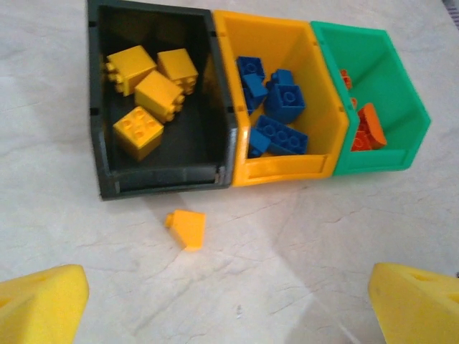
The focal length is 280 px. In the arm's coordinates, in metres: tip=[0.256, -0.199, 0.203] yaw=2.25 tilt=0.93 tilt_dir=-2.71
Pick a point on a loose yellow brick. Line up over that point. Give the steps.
Loose yellow brick: at (186, 228)
Spot straight below the gripper: (164, 294)
Offset right in the image ≈ 0.012 m
Offset up in the image ≈ 0.053 m
Image right, in the arm's axes = (cos(yaw), sin(yaw)) = (cos(2.25), sin(2.25)) = (-0.628, 0.778)
Image up, in the arm's axes = (-sin(yaw), cos(yaw)) = (-0.778, -0.628)
Move = offset right × image right + offset up × image up = 0.012 × (-0.628, 0.778) + 0.053 × (-0.778, -0.628) = (-0.049, -0.024) m
Target = tip + move = (0.256, -0.199) + (-0.049, -0.024) = (0.207, -0.223) m
Distance to move = √((-0.049)² + (-0.024)²) = 0.055 m
Lined up before moving (within 0.02 m)? 0.055 ≥ 0.02, so no
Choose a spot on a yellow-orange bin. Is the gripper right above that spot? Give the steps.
Yellow-orange bin: at (287, 170)
Spot straight below the gripper: (164, 294)
Offset right in the image ≈ 0.113 m
Offset up in the image ≈ 0.117 m
Image right, in the arm's axes = (cos(yaw), sin(yaw)) = (cos(2.25), sin(2.25)) = (-0.628, 0.778)
Image up, in the arm's axes = (-sin(yaw), cos(yaw)) = (-0.778, -0.628)
Move = offset right × image right + offset up × image up = 0.113 × (-0.628, 0.778) + 0.117 × (-0.778, -0.628) = (-0.162, 0.014) m
Target = tip + move = (0.256, -0.199) + (-0.162, 0.014) = (0.094, -0.185) m
Distance to move = √((-0.162)² + 0.014²) = 0.163 m
Lined up (within 0.02 m)? 0.163 ≥ 0.02, so no
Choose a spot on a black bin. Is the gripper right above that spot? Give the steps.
Black bin: at (165, 180)
Spot straight below the gripper: (164, 294)
Offset right in the image ≈ -0.011 m
Offset up in the image ≈ 0.095 m
Image right, in the arm's axes = (cos(yaw), sin(yaw)) = (cos(2.25), sin(2.25)) = (-0.628, 0.778)
Image up, in the arm's axes = (-sin(yaw), cos(yaw)) = (-0.778, -0.628)
Move = offset right × image right + offset up × image up = -0.011 × (-0.628, 0.778) + 0.095 × (-0.778, -0.628) = (-0.067, -0.068) m
Target = tip + move = (0.256, -0.199) + (-0.067, -0.068) = (0.189, -0.267) m
Distance to move = √((-0.067)² + (-0.068)²) = 0.095 m
Lined up (within 0.02 m)? 0.095 ≥ 0.02, so no
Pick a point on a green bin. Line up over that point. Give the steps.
Green bin: at (373, 161)
Spot straight below the gripper: (164, 294)
Offset right in the image ≈ 0.225 m
Offset up in the image ≈ 0.142 m
Image right, in the arm's axes = (cos(yaw), sin(yaw)) = (cos(2.25), sin(2.25)) = (-0.628, 0.778)
Image up, in the arm's axes = (-sin(yaw), cos(yaw)) = (-0.778, -0.628)
Move = offset right × image right + offset up × image up = 0.225 × (-0.628, 0.778) + 0.142 × (-0.778, -0.628) = (-0.252, 0.086) m
Target = tip + move = (0.256, -0.199) + (-0.252, 0.086) = (0.004, -0.113) m
Distance to move = √((-0.252)² + 0.086²) = 0.266 m
Lined up before moving (within 0.02 m)? 0.266 ≥ 0.02, so no
